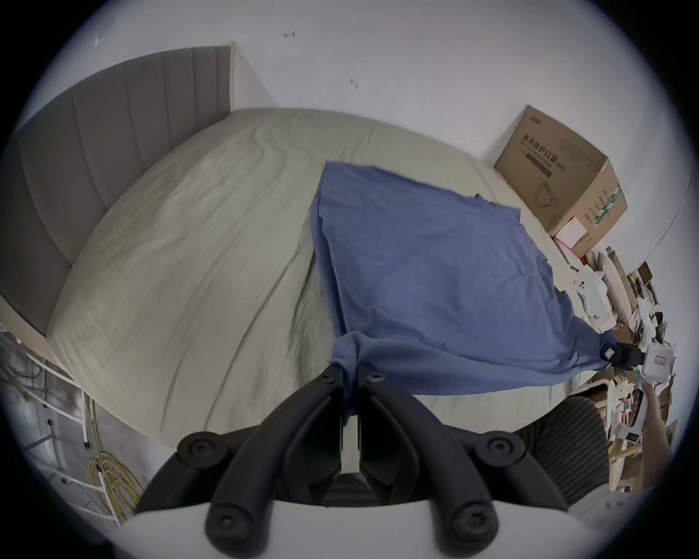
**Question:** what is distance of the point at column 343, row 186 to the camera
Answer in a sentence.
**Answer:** The camera sees the point at column 343, row 186 at a depth of 37.6 centimeters.

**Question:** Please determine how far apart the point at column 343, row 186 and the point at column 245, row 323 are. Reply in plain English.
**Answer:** Straight-line distance, the point at column 343, row 186 to the point at column 245, row 323: 30.5 centimeters.

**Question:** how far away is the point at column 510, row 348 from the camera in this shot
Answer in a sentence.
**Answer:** From the lens, the point at column 510, row 348 is about 25.4 centimeters away.

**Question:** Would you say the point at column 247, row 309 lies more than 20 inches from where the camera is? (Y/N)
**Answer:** N.

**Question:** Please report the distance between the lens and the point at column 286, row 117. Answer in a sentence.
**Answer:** Relative to the camera, the point at column 286, row 117 sits at a depth of 61.9 centimeters.

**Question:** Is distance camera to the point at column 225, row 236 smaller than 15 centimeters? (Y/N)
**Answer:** N.

